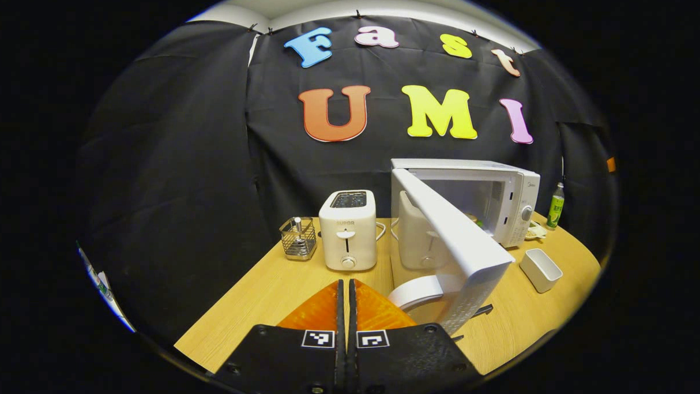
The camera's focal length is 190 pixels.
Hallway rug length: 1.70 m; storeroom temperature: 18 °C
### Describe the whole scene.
A wooden table holds several things, including a white toaster and a white microwave with its door open, in front of a black curtain. Large colourful letters on the curtain spell "Fast UMI". A gripper with orange and black parts and two square printed markers reaches in from the bottom.

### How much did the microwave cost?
I can't tell its price from the photo.

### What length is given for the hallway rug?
1.70 m

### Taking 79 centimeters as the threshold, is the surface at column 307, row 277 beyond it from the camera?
no

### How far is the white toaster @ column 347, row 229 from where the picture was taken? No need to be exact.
The white toaster @ column 347, row 229 sits 36 centimeters from the camera.

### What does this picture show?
It shows a fisheye view of a gripper facing a tabletop with kitchen appliances, with colourful letters on a black curtain behind.

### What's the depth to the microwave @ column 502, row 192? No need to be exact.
The distance from the camera to the microwave @ column 502, row 192 is 36 centimeters.

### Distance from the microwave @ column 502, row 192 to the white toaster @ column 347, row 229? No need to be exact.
A straight line from the white toaster @ column 347, row 229 to the microwave @ column 502, row 192 would be 41 centimeters long.

